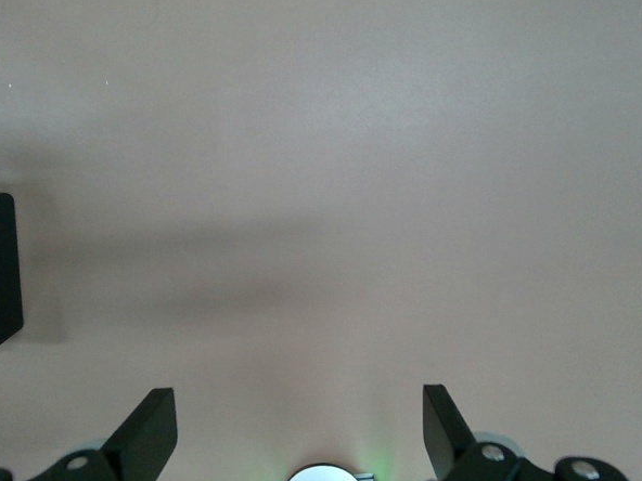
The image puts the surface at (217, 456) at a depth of 734 millimeters.
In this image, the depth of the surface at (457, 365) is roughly 695 millimeters.
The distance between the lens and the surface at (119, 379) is 704 millimeters.
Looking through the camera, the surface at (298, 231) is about 650 millimeters away.
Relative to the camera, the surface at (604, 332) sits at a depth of 681 millimeters.
